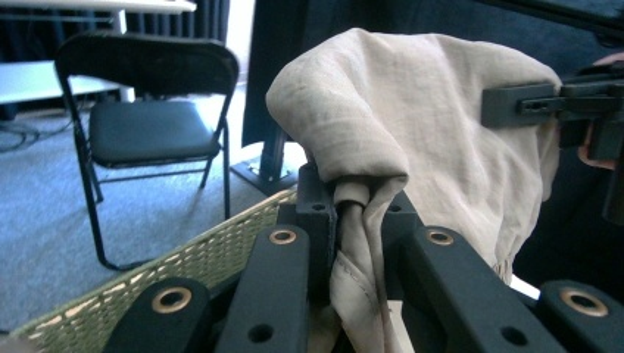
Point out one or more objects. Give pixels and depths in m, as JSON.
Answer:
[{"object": "fabric", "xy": [411, 125], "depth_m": 0.180}]

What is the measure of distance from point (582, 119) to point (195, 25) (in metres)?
2.344

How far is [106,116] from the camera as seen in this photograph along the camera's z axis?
1.035 meters

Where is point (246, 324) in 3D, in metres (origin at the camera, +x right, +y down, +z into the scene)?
(-0.011, 0.024, 0.052)

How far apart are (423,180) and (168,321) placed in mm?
151

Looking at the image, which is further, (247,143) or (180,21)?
(180,21)

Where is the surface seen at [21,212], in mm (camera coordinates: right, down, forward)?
(-1098, 135, 1197)

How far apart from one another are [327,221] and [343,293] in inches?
0.74

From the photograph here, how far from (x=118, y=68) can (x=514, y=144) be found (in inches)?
33.15

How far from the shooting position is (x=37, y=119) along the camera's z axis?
1.685 m

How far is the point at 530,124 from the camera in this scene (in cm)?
20.2

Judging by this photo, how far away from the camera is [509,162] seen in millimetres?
203

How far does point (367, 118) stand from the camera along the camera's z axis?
97 millimetres

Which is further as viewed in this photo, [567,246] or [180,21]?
[180,21]

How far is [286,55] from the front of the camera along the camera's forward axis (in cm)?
119.7

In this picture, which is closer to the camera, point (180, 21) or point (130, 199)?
point (130, 199)

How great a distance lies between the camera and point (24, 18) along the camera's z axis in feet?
5.066

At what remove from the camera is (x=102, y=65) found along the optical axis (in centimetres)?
73.9
